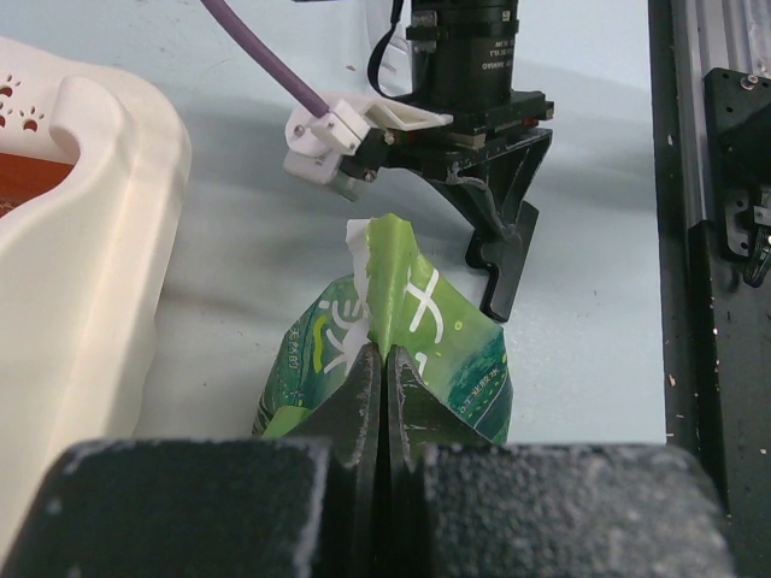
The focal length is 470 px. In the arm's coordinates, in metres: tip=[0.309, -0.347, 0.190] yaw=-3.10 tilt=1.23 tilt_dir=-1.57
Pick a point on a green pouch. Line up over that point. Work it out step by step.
Green pouch: pixel (394, 301)
Going straight down, the gripper lands at: (360, 409)
Error right in the picture ~ 0.005 m
Error up in the picture ~ 0.018 m
Picture right, in the arm's axes = (cos(yaw), sin(yaw)) = (cos(-3.10), sin(-3.10)) = (-0.999, -0.042)
Picture up, in the arm's axes = (-sin(yaw), cos(yaw)) = (0.042, -0.999)
Move = error right * picture right + error up * picture up = 0.005 * (-0.999, -0.042) + 0.018 * (0.042, -0.999) = (-0.004, -0.018) m
Target = tip + move = (0.309, -0.347) + (-0.004, -0.018) = (0.305, -0.365) m
Length of the move = sqrt((-0.004)**2 + (-0.018)**2) = 0.018 m
Lined up to begin with (within 0.02 m)? 0.018 < 0.02, so yes
